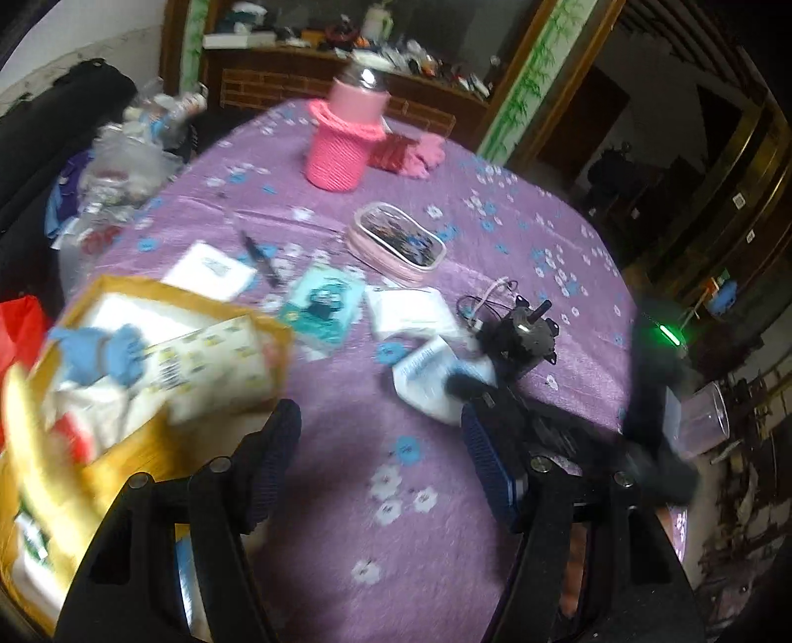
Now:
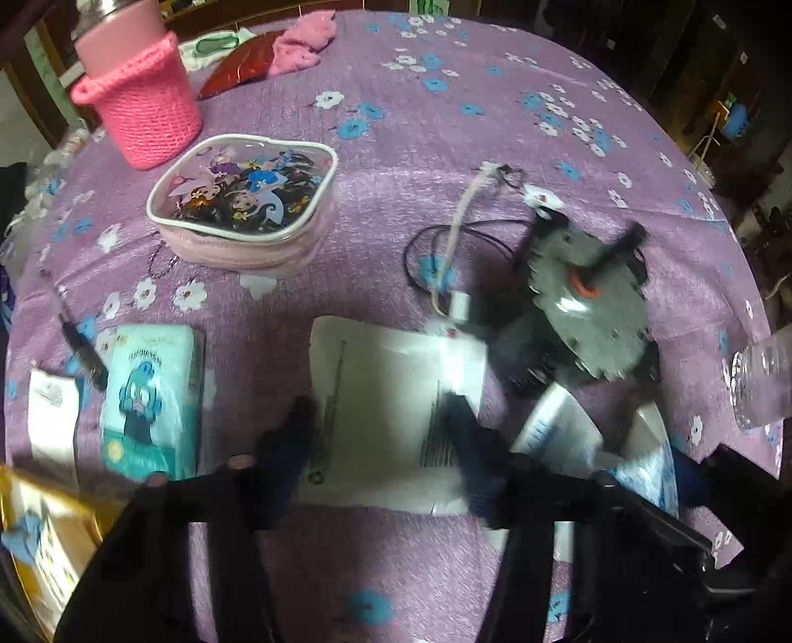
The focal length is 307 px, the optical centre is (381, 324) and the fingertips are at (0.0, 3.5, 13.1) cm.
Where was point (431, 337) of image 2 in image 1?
[463, 335]
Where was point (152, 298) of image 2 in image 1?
[327, 261]
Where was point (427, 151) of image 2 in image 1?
[475, 262]
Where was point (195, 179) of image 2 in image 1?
[381, 221]
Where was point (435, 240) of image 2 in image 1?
[472, 301]
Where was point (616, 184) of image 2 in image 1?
[568, 312]
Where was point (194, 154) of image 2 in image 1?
[378, 207]
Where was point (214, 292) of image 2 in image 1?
[368, 277]
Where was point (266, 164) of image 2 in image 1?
[415, 236]
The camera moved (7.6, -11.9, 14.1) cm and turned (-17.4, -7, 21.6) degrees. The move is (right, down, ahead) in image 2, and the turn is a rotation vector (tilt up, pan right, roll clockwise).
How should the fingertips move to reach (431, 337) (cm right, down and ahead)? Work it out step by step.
Same point in image 1: (463, 335)
Lens distortion: small
Corrected for the turn = (463, 335) rotated by (17.4, 7, -21.6) degrees = (489, 198)
Disparity in y = 198 - 337 = -139 px
Pixels from centre = 198 - 324 = -126 px
Depth = (focal length * move down - pixels from centre * move ahead) / disparity = (307 * (-11.9) - (-126) * 14.1) / (-139) = (-3653.3 - (-1776.6)) / (-139) = -1876.7 / (-139) = 13.5 cm
Right of the camera = (x - centre x) * depth / focal length = (431 - 381) * 13.5 / 307 = 2.2 cm
Down from the camera = (y - centre y) * depth / focal length = (337 - 324) * 13.5 / 307 = 0.6 cm
From the fingertips = (right, down, depth) - fingertips = (2.2, 0.6, 13.5) - (0.0, 3.5, 13.1) = (2.2, -2.9, 0.4) cm
Is that point where the fingertips would close? no
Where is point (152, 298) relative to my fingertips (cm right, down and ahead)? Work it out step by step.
Same point in image 1: (327, 261)
Lens distortion: too large to triangulate
Depth by eye ≈ 14.1 cm
Right of the camera ≈ -13.2 cm
Down from the camera ≈ -1.6 cm
From the fingertips = (right, down, depth) - fingertips = (-13.2, -1.6, 14.1) - (0.0, 3.5, 13.1) = (-13.2, -5.1, 1.0) cm
Is that point where the fingertips would close? no
